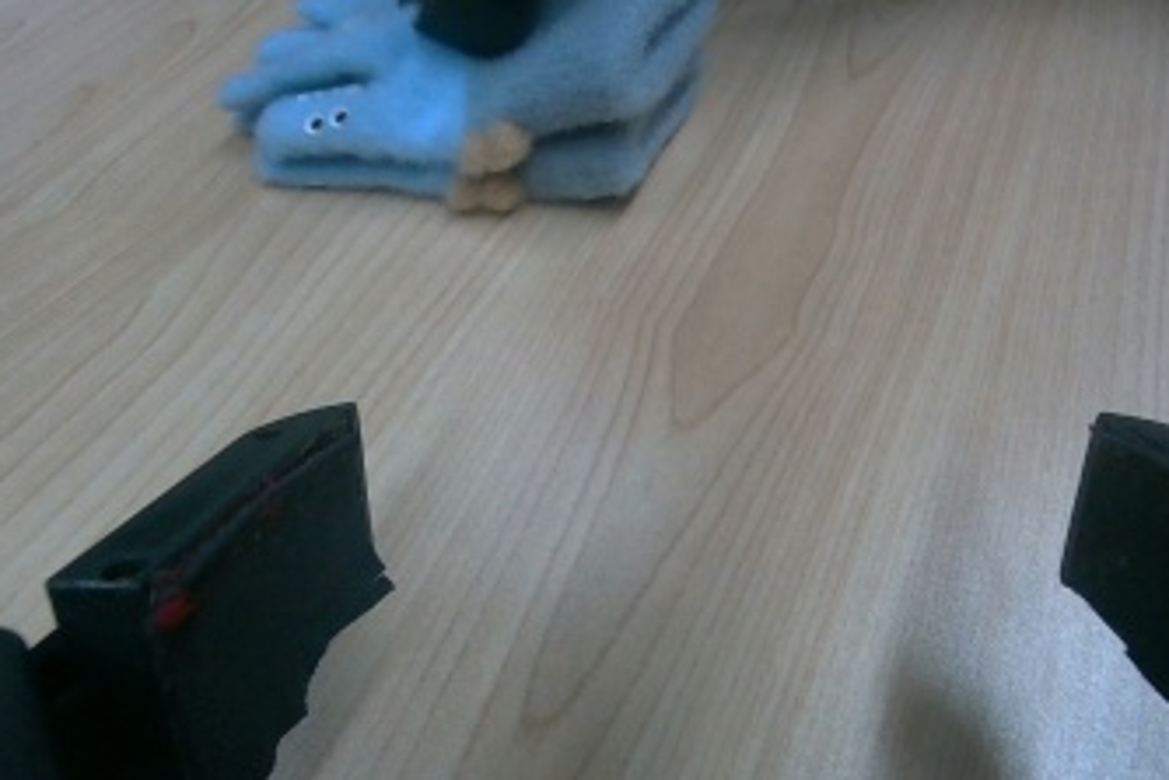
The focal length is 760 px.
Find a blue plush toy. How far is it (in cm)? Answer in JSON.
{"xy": [372, 110], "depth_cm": 18.2}
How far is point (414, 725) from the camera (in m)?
0.114
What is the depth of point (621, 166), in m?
0.175
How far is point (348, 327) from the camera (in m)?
0.165
